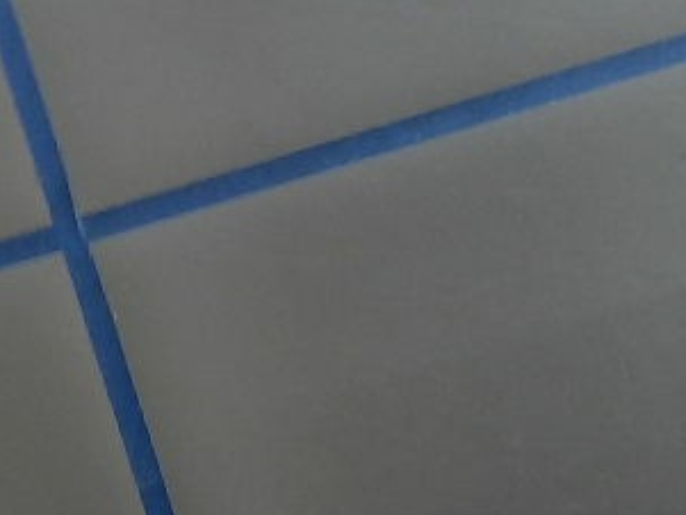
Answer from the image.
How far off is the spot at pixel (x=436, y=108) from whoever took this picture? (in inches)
15.0
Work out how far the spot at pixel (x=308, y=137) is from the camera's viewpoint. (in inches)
14.8
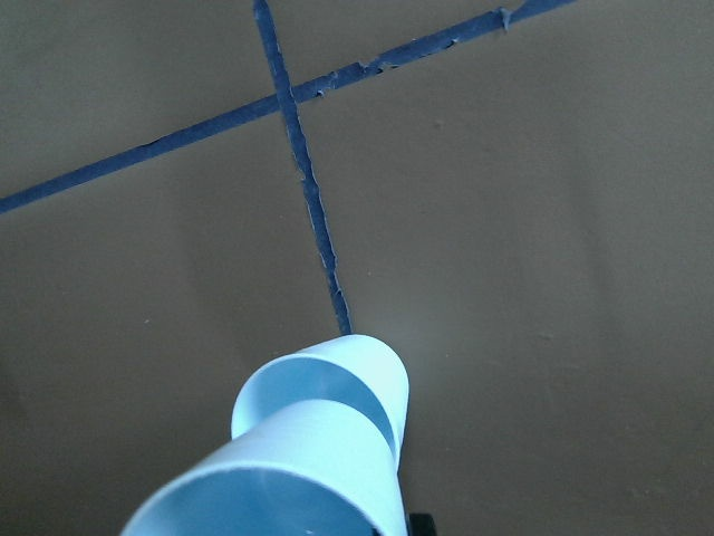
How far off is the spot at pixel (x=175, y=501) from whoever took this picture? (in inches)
5.5
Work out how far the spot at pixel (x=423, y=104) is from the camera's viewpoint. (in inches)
11.0
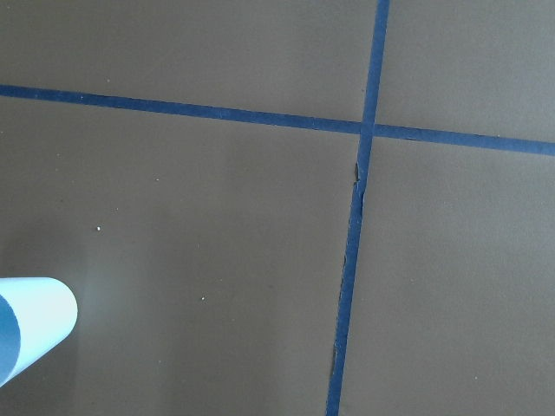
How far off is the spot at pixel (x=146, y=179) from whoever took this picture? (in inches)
13.5
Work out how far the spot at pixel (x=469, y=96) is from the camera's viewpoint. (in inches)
12.9
